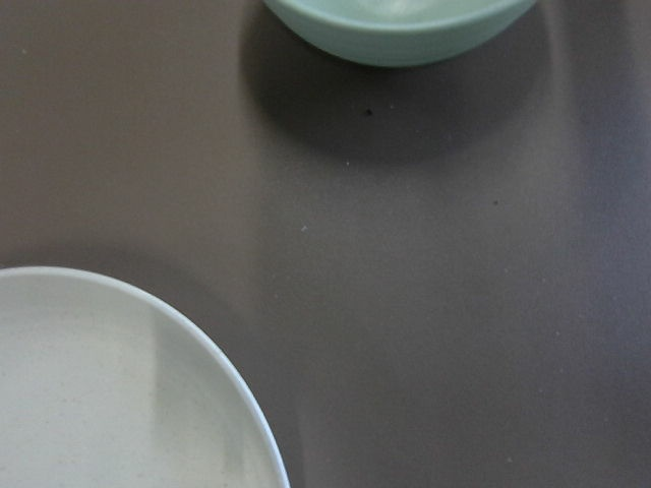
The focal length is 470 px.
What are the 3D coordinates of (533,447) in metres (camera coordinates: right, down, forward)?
(0.075, 0.074, 0.170)

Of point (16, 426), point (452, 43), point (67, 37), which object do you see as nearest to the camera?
point (452, 43)

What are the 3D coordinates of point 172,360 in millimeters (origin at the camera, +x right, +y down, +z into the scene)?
(-58, 44, 177)

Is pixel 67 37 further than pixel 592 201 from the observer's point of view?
Yes

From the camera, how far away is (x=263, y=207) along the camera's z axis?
0.650ft

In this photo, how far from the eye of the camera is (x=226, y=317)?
0.190m

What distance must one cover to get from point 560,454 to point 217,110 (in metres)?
0.194

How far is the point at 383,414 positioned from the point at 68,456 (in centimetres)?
12.1

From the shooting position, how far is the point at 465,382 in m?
0.177

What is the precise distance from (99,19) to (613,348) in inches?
10.47

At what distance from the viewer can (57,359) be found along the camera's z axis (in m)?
0.186

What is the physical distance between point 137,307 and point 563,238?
0.544 feet

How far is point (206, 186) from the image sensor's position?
0.202 meters

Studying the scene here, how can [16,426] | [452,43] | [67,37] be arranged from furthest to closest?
1. [67,37]
2. [16,426]
3. [452,43]

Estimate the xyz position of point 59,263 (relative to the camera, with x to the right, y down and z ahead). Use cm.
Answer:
(-11.4, 0.9, 20.1)

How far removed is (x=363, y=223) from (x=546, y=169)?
0.077 metres

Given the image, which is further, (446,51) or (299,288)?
(299,288)

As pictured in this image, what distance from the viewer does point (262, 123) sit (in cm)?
20.6

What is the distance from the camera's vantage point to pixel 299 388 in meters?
0.181

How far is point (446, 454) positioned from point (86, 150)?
0.196 metres

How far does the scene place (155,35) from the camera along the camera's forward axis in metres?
0.221

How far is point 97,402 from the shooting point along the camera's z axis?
0.598ft

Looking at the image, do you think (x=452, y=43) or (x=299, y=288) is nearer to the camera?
(x=452, y=43)
